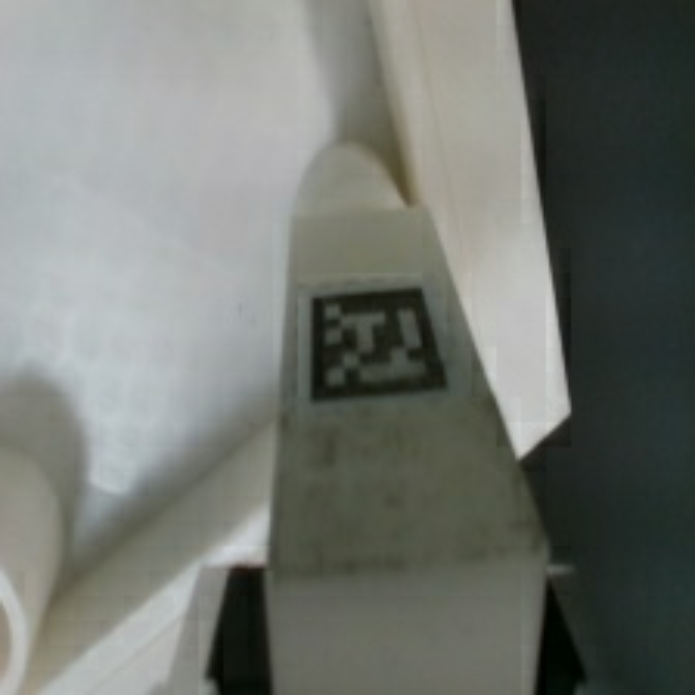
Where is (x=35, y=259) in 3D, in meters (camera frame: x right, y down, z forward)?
(-0.086, -0.013, 0.134)

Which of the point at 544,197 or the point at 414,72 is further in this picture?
the point at 544,197

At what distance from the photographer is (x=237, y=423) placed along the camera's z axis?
0.152 metres

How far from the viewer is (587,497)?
0.180 meters

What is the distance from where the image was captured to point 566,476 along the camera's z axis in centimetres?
17.7

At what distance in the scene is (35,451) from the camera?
0.478 ft

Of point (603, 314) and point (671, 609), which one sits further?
point (671, 609)

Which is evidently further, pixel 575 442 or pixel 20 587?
pixel 575 442

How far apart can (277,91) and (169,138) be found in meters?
0.030

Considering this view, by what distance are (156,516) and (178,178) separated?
6.0cm

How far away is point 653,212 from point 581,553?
7.4cm

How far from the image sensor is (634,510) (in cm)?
18.4

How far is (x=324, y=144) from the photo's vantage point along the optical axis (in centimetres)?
13.8

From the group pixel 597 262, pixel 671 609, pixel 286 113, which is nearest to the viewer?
pixel 286 113

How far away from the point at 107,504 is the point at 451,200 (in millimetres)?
116

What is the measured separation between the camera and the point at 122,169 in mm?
132

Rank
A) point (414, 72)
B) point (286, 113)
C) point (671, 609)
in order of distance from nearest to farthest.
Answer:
point (414, 72) → point (286, 113) → point (671, 609)

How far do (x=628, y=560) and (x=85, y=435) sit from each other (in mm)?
193

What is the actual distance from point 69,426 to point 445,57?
0.397 ft

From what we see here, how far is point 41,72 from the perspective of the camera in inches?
4.91

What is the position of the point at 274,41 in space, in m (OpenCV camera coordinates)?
(-0.021, -0.045, 0.130)

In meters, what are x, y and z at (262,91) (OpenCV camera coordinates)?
(-0.024, -0.038, 0.133)

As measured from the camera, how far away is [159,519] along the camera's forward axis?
152mm
